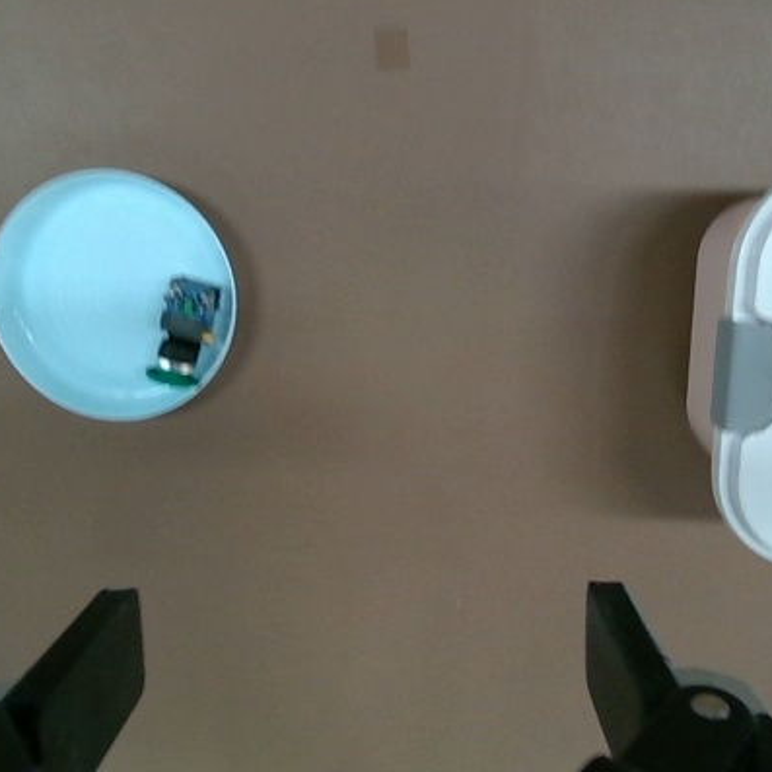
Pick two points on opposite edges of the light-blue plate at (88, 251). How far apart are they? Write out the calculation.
Physical size ≈ 18.3 cm
Edge pixels: (26, 380), (195, 211)
Size in pixels = √((195 - 26)² + (380 - 211)²) = 239 px
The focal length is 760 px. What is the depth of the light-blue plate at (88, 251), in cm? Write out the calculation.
Distance from the camera = focal length × physical size / size in pixels = 760 × 18.3 / 239 = 58.2 cm
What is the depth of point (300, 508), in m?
0.60
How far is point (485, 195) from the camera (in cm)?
55.7
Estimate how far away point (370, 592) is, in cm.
61.1
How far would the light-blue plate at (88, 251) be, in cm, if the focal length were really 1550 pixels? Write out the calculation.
Distance from the camera = focal length × physical size / size in pixels = 1550 × 18.3 / 239 = 118.7 cm
